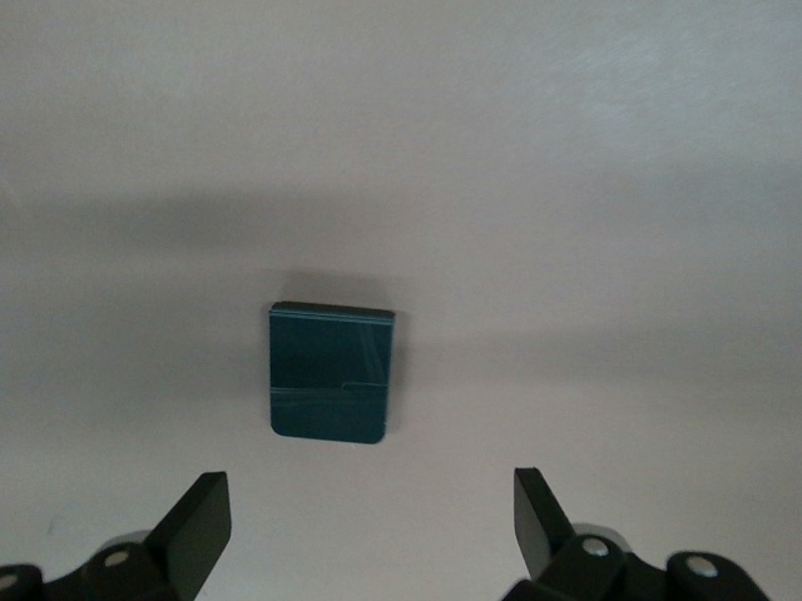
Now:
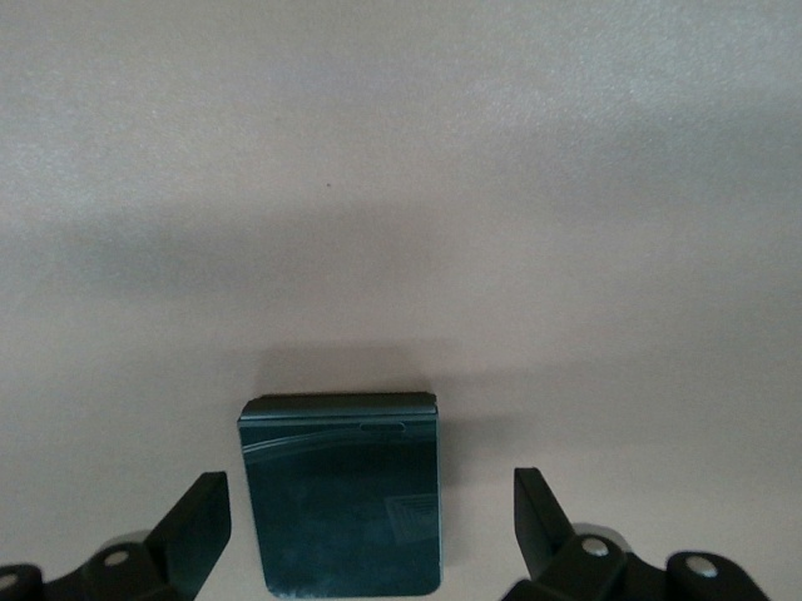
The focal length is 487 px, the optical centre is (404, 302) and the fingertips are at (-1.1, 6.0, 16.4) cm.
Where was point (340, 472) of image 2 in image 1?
[329, 353]
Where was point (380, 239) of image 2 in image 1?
[373, 211]
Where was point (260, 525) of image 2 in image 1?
[273, 383]
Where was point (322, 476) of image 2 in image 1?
[317, 354]
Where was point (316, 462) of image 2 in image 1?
[314, 345]
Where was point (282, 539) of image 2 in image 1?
[286, 395]
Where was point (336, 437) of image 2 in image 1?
[329, 329]
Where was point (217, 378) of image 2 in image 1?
[255, 286]
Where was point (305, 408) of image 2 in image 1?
[311, 310]
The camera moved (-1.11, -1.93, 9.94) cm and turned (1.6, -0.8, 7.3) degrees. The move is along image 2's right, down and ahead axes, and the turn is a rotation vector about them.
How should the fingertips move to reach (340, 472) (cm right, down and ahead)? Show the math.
Match in image 1: (329, 353)
Lens distortion: small
Corrected for the turn = (329, 353) rotated by (-1.6, 0.8, -7.3) degrees = (344, 375)
Parallax in y = 375 − 472 = -97 px
Pixels from centre = 375 − 302 = 73 px
Depth = (focal length × move down − pixels from centre × move ahead) / parallax = (487 × (-1.93) − 73 × 9.94) / (-97) = (-939.91 − 725.62) / (-97) = -1665.53 / (-97) = 17.2 cm
Right of the camera = (x − centre x) × depth / focal length = (340 − 404) × 17.2 / 487 = -2.3 cm
Down from the camera = (y − centre y) × depth / focal length = (472 − 302) × 17.2 / 487 = 6.0 cm
From the fingertips = (right, down, depth) − fingertips = (-2.3, 6.0, 17.2) − (-1.1, 6.0, 16.4) = (-1.2, 0.0, 0.8) cm
Between the fingers? maybe
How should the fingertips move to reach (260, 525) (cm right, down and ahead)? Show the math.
Match in image 1: (273, 383)
Lens distortion: small
Corrected for the turn = (273, 383) rotated by (-1.6, 0.8, -7.3) degrees = (292, 412)
Parallax in y = 412 − 525 = -113 px
Pixels from centre = 412 − 302 = 110 px
Depth = (focal length × move down − pixels from centre × move ahead) / parallax = (487 × (-1.93) − 110 × 9.94) / (-113) = (-939.91 − 1093.4) / (-113) = -2033.31 / (-113) = 18.0 cm
Right of the camera = (x − centre x) × depth / focal length = (260 − 404) × 18.0 / 487 = -5.3 cm
Down from the camera = (y − centre y) × depth / focal length = (525 − 302) × 18.0 / 487 = 8.2 cm
From the fingertips = (right, down, depth) − fingertips = (-5.3, 8.2, 18.0) − (-1.1, 6.0, 16.4) = (-4.2, 2.2, 1.6) cm
Between the fingers? no
